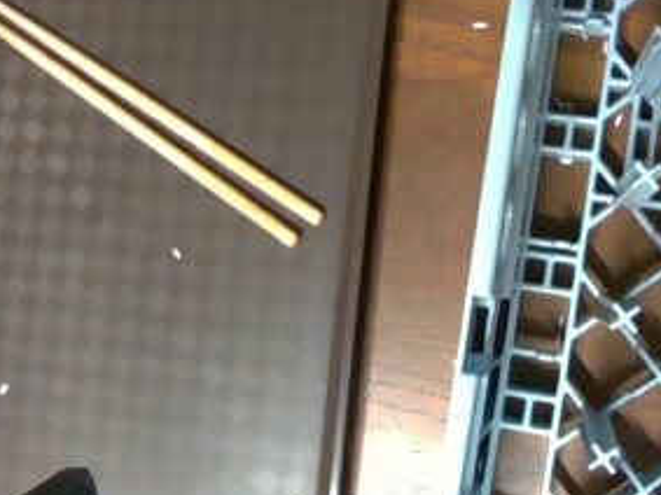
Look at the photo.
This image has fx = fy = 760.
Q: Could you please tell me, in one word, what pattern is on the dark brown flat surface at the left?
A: Checkered
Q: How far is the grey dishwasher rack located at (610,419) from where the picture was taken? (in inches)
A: 14
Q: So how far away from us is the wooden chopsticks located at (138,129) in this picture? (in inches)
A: 17
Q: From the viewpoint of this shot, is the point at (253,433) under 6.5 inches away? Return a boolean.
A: False
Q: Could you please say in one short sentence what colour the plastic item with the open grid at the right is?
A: It is a light bluish grey.
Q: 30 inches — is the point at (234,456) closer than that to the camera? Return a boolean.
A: True
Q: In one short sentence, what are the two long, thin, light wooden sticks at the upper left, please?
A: They are a pair of chopsticks.
